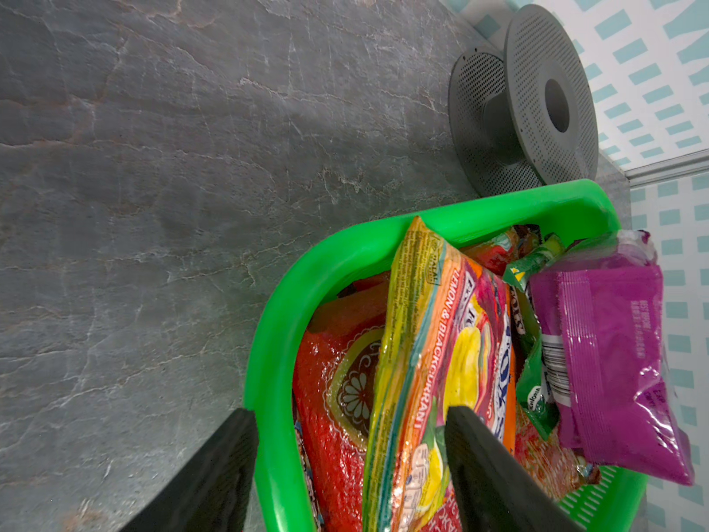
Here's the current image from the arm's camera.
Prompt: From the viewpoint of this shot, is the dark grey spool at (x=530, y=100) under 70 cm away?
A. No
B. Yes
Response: B

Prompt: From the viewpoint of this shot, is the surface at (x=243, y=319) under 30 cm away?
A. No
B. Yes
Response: B

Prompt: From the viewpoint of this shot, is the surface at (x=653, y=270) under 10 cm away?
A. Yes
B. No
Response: B

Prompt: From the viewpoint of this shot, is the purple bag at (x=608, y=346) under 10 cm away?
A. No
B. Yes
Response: A

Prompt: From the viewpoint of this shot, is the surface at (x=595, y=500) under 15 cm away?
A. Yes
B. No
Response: B

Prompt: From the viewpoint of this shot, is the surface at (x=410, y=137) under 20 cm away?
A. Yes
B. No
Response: B

